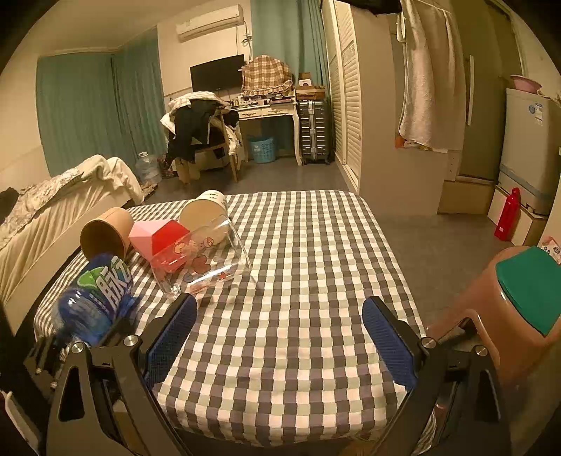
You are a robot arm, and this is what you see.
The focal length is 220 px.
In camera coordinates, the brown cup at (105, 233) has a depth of 29.1 centimetres.
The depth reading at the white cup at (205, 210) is 27.4 centimetres.
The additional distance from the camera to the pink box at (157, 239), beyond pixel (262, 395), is 9.9 centimetres.
